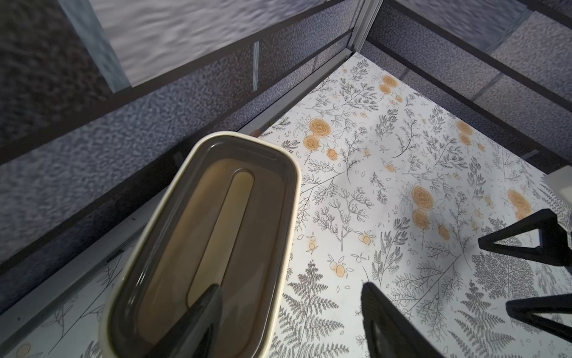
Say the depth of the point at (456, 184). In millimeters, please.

It's roughly 367 millimeters from the lens.

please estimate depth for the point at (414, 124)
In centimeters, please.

Estimated at 42.6 centimeters.

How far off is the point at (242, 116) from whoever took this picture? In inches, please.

The depth is 13.2 inches.

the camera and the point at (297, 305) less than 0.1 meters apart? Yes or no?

no

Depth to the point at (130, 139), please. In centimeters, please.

The depth is 19.4 centimeters.

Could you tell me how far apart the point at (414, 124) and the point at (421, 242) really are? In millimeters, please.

Around 246 millimeters.

